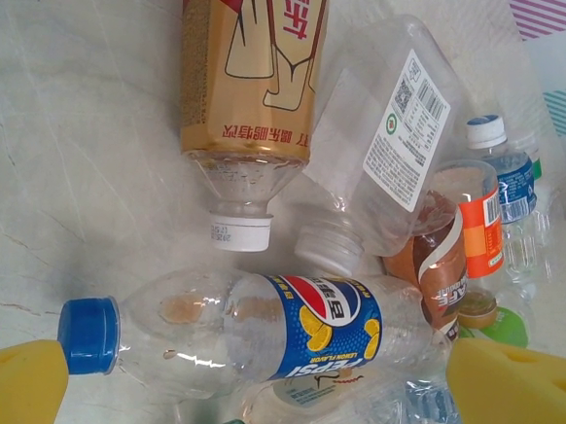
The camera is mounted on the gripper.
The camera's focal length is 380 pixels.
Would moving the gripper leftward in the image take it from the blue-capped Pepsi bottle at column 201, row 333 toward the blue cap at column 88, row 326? yes
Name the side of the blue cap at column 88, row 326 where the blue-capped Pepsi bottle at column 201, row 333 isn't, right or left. left
